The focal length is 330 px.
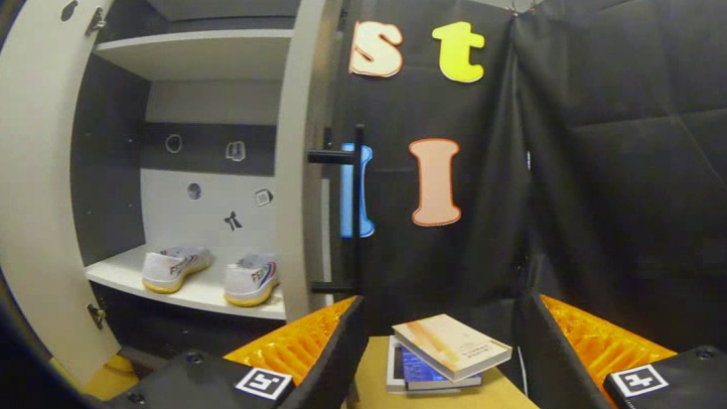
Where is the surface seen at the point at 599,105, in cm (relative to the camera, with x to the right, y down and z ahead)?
(61.4, -29.0, 64.3)

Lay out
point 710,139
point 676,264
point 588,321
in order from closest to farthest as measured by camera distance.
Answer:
point 588,321
point 710,139
point 676,264

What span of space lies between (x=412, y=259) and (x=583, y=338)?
3.389 ft

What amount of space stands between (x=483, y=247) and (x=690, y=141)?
83.6 cm

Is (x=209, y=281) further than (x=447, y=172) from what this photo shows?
No

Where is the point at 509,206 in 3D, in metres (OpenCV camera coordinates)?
(0.527, 0.015, 1.091)

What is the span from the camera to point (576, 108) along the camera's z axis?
73.4 cm

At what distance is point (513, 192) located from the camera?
42.69 inches

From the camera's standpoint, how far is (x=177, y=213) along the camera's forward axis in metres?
0.712

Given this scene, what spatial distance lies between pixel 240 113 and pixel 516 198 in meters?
0.957

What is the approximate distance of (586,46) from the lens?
2.194 ft

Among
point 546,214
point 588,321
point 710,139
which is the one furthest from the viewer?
point 546,214

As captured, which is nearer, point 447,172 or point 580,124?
point 580,124

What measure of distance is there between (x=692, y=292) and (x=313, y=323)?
2.417ft

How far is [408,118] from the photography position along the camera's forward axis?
3.507 ft

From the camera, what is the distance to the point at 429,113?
3.546 ft

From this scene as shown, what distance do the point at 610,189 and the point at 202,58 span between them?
0.993 metres

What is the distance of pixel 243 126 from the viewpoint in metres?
0.708

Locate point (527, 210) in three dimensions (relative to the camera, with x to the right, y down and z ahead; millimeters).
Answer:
(592, 35, 1070)

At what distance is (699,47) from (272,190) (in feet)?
3.403

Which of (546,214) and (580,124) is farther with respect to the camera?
(546,214)

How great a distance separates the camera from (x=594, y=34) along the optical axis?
0.626 metres

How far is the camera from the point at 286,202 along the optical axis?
0.177 metres
